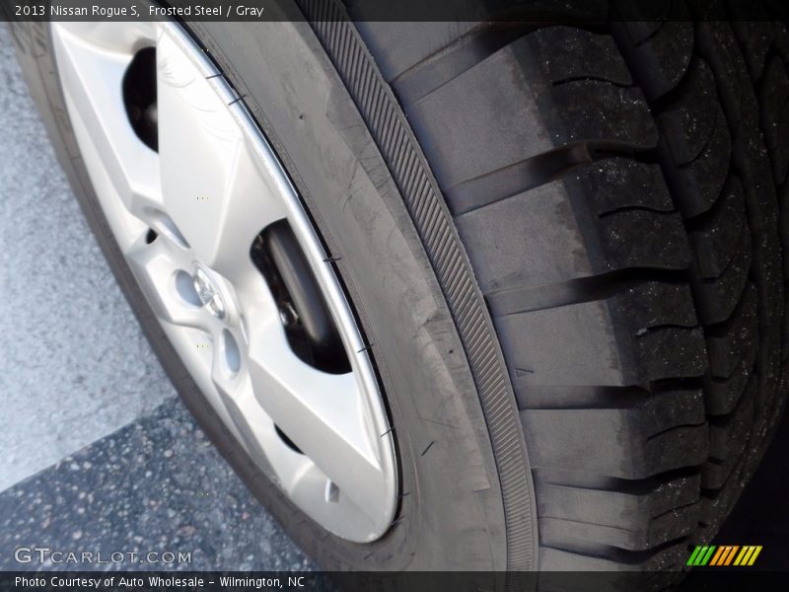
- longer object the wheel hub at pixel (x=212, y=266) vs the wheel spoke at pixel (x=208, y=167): the wheel hub
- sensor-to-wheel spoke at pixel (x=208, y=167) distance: 0.754 m
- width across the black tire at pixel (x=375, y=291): 0.197 m
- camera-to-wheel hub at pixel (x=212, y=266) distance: 0.799 m
